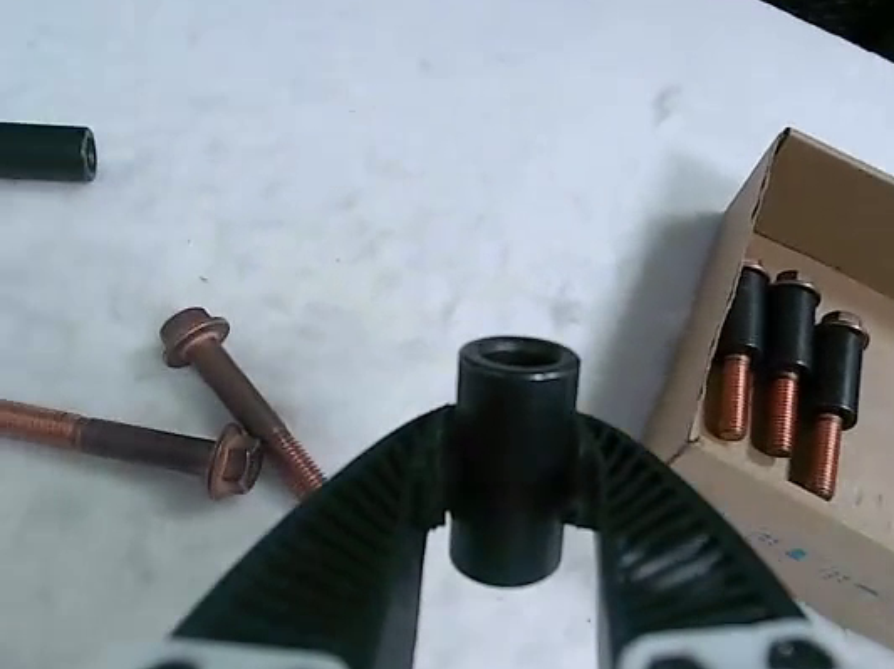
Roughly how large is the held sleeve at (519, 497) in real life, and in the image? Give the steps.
Physical size ≈ 4.2 cm
Opposite edges: (519, 337), (519, 586)
Size in the image = 586 - 337 = 249 px
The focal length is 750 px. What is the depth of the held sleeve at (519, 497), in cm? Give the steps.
Distance from the camera = focal length * physical size / size in the image = 750 * 4.2 / 249 = 12.7 cm
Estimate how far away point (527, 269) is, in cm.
27.9
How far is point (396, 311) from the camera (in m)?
0.256
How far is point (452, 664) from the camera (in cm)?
20.1
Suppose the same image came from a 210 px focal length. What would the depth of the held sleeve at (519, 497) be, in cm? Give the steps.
Distance from the camera = focal length * physical size / size in the image = 210 * 4.2 / 249 = 3.5 cm
